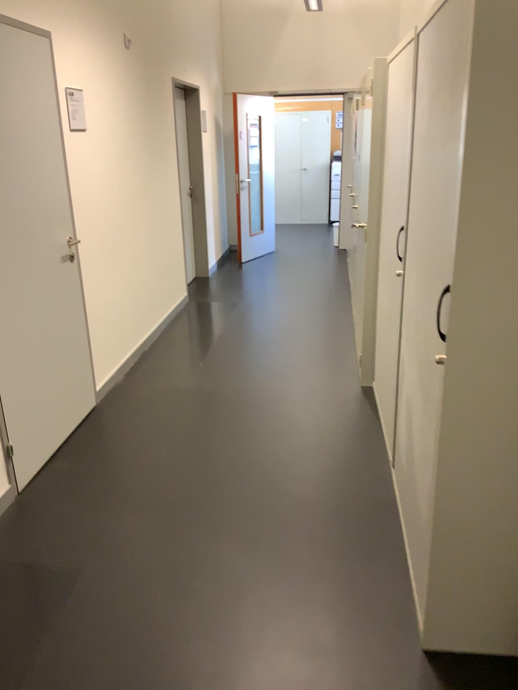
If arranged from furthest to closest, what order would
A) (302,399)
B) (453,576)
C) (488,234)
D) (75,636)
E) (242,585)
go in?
(302,399), (242,585), (75,636), (453,576), (488,234)

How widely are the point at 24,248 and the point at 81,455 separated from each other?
107 centimetres

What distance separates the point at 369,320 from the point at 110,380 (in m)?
1.74

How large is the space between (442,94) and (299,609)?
65.3 inches

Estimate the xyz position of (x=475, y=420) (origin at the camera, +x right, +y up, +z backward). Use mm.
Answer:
(579, -222, -1531)

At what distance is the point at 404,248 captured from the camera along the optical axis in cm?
229

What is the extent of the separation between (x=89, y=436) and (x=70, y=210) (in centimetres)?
123

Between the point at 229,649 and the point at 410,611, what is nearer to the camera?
the point at 229,649

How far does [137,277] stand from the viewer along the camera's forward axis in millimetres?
4316

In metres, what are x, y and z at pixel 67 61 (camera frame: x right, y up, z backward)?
(-1.01, 1.46, -3.04)

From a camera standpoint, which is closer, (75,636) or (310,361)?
(75,636)

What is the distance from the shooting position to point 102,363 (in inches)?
146

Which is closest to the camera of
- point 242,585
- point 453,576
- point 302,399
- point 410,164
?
point 453,576

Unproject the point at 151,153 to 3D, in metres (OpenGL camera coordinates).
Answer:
(-0.84, 1.44, -4.50)

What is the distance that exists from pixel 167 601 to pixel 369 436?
4.72 feet

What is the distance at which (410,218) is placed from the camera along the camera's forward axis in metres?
1.69

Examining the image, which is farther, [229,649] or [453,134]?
[229,649]

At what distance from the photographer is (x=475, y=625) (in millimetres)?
1750

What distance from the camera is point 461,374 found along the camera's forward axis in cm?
149

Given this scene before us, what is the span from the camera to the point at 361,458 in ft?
9.31

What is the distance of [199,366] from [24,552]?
1.95m

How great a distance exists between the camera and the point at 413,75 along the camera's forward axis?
7.19 ft

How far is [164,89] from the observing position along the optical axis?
4777 mm
